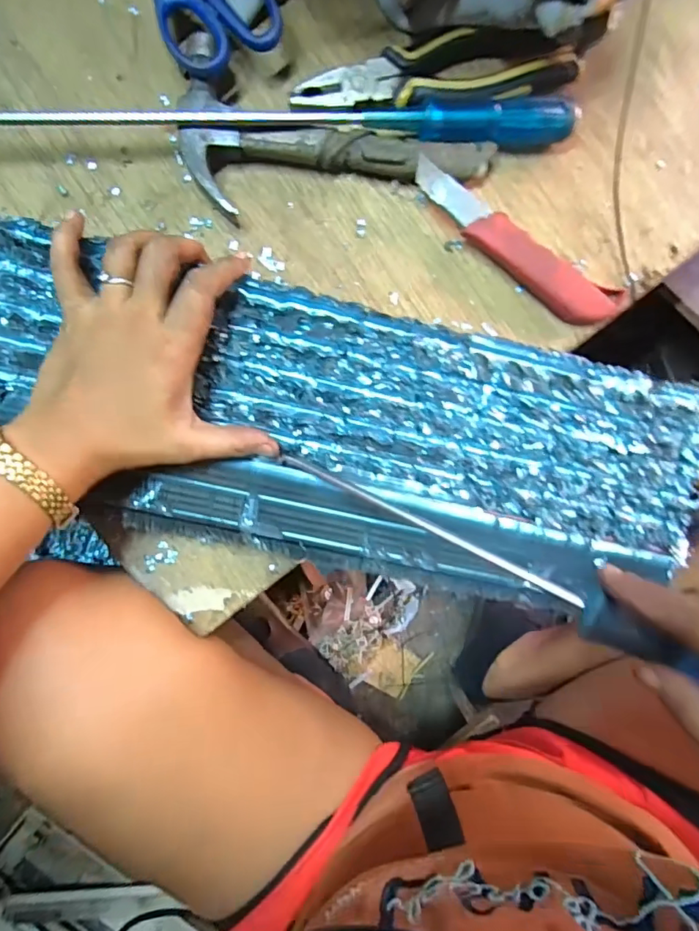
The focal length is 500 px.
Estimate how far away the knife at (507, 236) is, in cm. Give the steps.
Edges: (414, 178), (619, 313)
Real size across the line of sight ≈ 16.6 cm
Size in the image = √((619 - 414)² + (313 - 178)²) = 245 px
Distance from the camera = focal length · real size / size in the image = 500 · 16.6 / 245 = 33.9 cm
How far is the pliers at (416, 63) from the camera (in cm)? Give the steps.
Edges: (292, 90), (580, 68)
Real size across the line of sight ≈ 19.2 cm
Size in the image = √((580 - 292)² + (90 - 68)²) = 289 px
Distance from the camera = focal length · real size / size in the image = 500 · 19.2 / 289 = 33.2 cm
